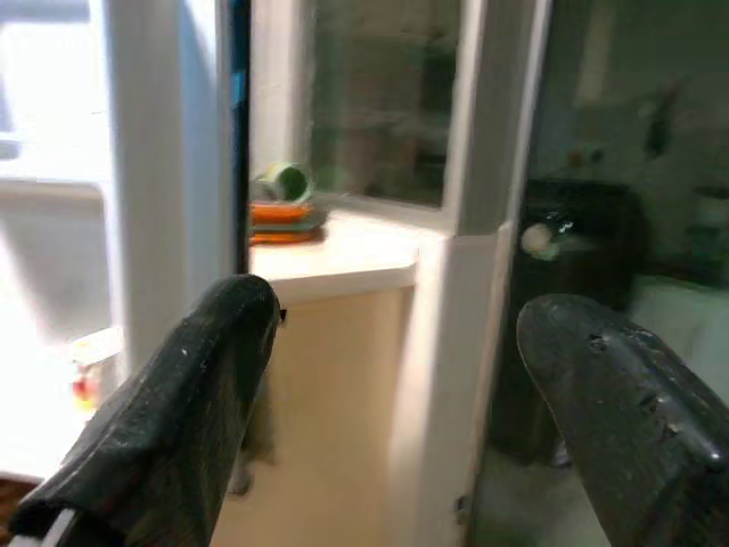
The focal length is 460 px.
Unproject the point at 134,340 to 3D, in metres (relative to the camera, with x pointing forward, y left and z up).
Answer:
(0.258, 0.128, -0.040)

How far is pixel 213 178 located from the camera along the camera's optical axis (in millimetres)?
261

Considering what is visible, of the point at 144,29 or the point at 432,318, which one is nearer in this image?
the point at 144,29

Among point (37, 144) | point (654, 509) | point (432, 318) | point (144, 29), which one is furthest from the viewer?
point (432, 318)

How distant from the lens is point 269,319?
0.317ft

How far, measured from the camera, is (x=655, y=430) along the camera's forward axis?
61 mm

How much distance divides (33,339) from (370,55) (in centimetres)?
75.9

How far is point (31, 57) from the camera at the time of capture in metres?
0.281

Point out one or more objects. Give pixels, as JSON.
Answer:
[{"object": "green cup", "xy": [280, 180]}, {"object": "desk", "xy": [341, 253]}]

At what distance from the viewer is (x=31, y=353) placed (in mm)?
345

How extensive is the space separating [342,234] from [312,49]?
36.7cm

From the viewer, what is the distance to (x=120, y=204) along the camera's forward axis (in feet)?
0.776

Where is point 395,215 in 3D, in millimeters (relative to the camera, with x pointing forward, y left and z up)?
(826, -59, 94)

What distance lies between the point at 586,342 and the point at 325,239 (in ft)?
2.600

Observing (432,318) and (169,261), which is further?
(432,318)

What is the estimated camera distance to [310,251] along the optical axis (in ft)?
2.577

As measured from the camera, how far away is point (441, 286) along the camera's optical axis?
2.567ft

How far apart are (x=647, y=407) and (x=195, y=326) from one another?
0.067 meters
